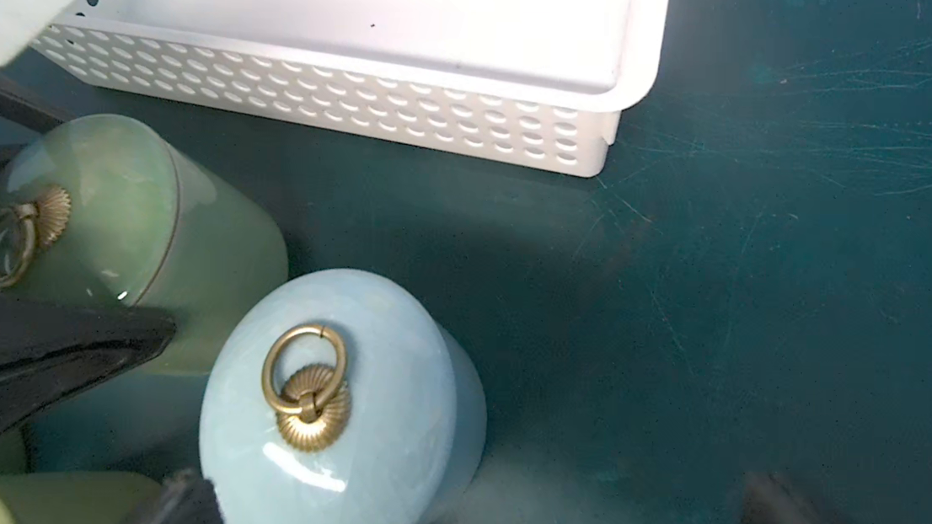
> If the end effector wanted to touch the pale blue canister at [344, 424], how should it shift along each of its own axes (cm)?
Left by 3.7 centimetres, then down by 4.0 centimetres, then forward by 5.7 centimetres
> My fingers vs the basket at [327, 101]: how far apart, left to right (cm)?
Left by 7.0 centimetres
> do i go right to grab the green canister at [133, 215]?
No
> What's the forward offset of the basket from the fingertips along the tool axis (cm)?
20.0 centimetres
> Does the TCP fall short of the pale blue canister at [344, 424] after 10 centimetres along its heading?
No
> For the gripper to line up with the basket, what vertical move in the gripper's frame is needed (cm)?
Up by 0.5 centimetres
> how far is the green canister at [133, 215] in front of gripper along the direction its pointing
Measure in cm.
10.5 centimetres
